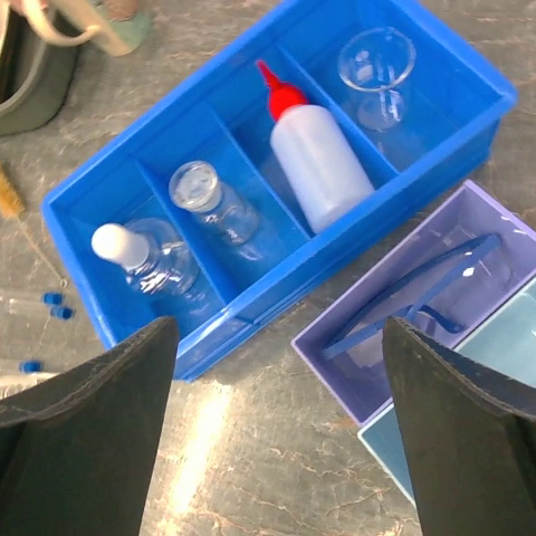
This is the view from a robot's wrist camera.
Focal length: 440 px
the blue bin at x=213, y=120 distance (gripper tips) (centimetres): 31
